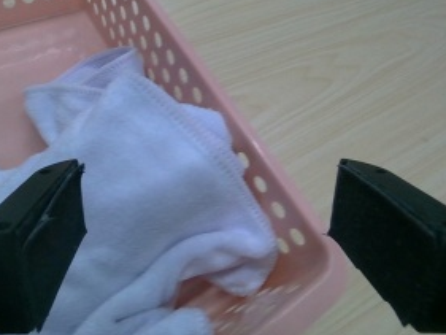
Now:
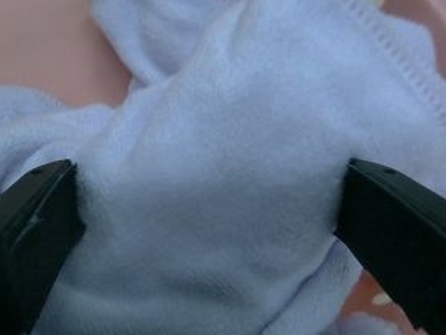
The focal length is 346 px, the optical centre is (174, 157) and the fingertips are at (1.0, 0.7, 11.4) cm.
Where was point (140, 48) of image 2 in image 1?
[53, 128]
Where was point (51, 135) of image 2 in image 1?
out of view
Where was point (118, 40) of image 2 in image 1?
[39, 123]
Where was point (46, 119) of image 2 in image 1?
out of view
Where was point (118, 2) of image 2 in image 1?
[40, 98]
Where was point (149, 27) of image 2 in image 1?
[59, 115]
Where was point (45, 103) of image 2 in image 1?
out of view
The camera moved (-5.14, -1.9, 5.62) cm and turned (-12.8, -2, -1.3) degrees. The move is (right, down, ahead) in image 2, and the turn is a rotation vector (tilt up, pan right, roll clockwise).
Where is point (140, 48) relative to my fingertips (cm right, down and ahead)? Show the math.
Match in image 1: (53, 128)
Lens distortion: small
With the camera's turn undone = (53, 128) rotated by (12.8, 2, 1.3) degrees = (63, 45)
Shift in x = 63 - 140 = -77 px
Pixels from centre = 63 - 174 = -111 px
Depth = (focal length * move right - pixels from centre * move ahead) / shift = (346 * (-5.14) - (-111) * 5.62) / (-77) = (-1778.44 - (-623.82)) / (-77) = -1154.62 / (-77) = 15.0 cm
Right of the camera = (x - centre x) * depth / focal length = (140 - 174) * 15.0 / 346 = -1.5 cm
Down from the camera = (y - centre y) * depth / focal length = (48 - 157) * 15.0 / 346 = -4.7 cm
From the fingertips = (right, down, depth) - fingertips = (-1.5, -4.7, 15.0) - (1.0, 0.7, 11.4) = (-2.5, -5.4, 3.6) cm
Between the fingers? no
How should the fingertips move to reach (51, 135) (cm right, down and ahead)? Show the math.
Match in image 1: out of view, so can't triangulate
Depth by eye ~ 10.9 cm
Right of the camera = (x - centre x) * depth / focal length = (51 - 174) * 10.9 / 346 = -3.9 cm
Down from the camera = (y - centre y) * depth / focal length = (135 - 157) * 10.9 / 346 = -0.7 cm
From the fingertips = (right, down, depth) - fingertips = (-3.9, -0.7, 10.9) - (1.0, 0.7, 11.4) = (-4.9, -1.4, -0.5) cm
Between the fingers? maybe
